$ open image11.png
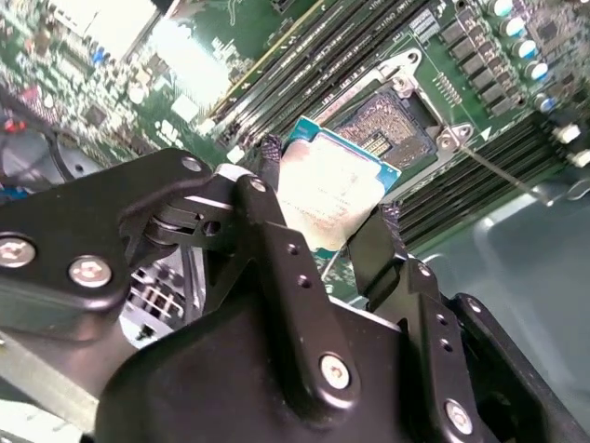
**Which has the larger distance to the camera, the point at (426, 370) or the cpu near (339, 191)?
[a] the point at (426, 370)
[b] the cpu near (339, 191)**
[b]

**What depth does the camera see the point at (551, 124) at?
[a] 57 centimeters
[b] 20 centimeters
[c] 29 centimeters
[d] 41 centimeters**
[b]

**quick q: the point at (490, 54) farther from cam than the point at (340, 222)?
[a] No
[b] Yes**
[b]

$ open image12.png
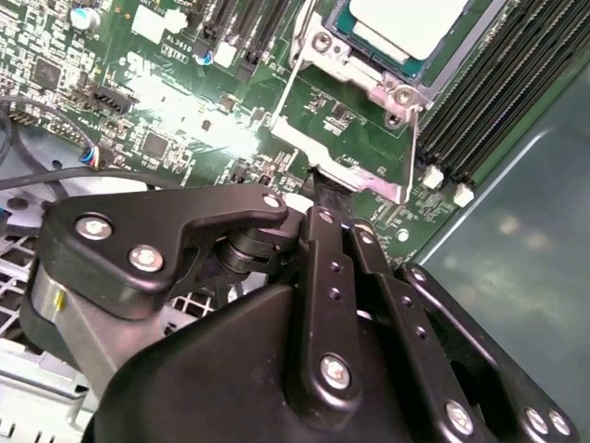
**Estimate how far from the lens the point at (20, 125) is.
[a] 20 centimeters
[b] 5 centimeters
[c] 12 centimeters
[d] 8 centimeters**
[a]

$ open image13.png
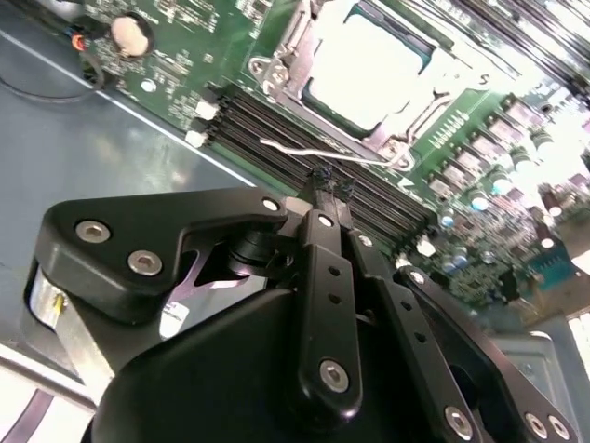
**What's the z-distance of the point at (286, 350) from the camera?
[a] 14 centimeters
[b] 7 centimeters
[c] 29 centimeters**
[b]

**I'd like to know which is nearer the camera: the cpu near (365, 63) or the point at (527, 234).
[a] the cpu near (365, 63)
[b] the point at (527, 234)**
[a]

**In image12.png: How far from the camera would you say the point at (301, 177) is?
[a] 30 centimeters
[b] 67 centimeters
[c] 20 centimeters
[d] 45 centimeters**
[c]

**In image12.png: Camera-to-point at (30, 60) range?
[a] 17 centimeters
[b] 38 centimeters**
[a]

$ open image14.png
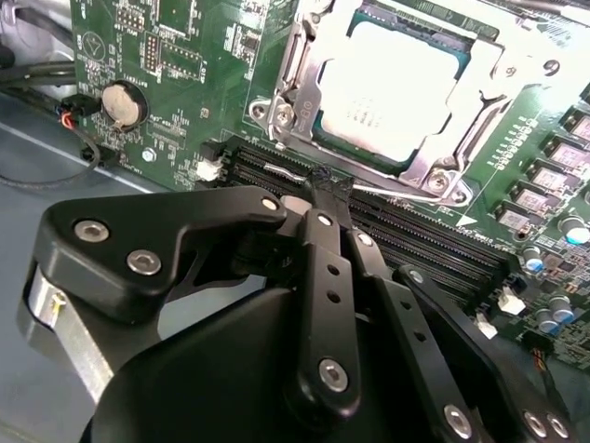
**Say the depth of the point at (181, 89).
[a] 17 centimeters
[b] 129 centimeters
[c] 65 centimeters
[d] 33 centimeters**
[a]

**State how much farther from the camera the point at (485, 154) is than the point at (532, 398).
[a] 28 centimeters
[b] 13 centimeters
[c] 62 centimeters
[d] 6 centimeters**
[d]

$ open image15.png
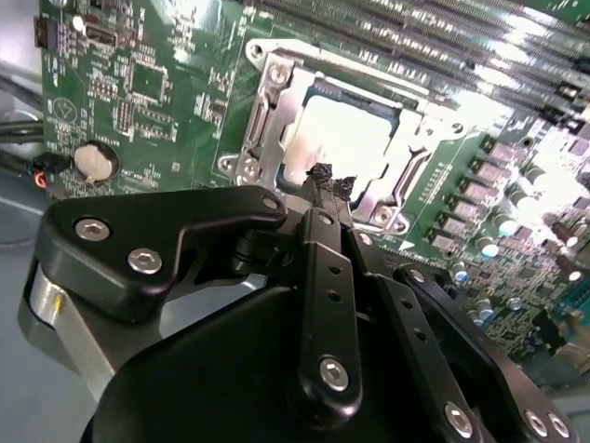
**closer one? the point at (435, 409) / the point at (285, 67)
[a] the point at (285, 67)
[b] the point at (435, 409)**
[b]

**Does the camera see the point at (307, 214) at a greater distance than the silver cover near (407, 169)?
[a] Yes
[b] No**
[b]

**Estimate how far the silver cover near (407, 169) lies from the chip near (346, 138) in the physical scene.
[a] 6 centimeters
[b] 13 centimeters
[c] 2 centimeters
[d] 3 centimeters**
[d]

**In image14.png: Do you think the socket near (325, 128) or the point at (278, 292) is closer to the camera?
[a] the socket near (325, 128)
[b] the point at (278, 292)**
[b]

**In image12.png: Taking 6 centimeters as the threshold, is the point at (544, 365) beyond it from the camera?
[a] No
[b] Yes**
[b]

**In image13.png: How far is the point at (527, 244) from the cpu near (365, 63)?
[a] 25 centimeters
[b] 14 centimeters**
[b]

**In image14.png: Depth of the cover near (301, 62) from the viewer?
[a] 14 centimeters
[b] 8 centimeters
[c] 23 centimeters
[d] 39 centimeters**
[a]

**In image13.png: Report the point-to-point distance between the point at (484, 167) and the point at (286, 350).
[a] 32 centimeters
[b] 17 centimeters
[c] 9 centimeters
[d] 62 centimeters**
[b]

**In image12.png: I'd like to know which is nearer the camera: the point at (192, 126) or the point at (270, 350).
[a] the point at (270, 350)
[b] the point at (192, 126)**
[a]

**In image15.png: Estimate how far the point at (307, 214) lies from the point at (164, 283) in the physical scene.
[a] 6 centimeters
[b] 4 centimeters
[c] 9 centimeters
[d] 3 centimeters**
[a]

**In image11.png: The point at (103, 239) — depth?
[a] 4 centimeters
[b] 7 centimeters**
[b]

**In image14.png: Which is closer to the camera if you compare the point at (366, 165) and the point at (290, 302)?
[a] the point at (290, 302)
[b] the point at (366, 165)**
[a]

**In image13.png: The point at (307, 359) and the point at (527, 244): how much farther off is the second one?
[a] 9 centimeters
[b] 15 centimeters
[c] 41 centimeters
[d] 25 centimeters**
[b]

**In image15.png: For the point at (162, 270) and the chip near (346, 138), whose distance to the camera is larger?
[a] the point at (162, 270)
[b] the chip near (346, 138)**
[b]

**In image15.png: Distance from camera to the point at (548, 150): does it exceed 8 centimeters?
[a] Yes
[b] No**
[a]

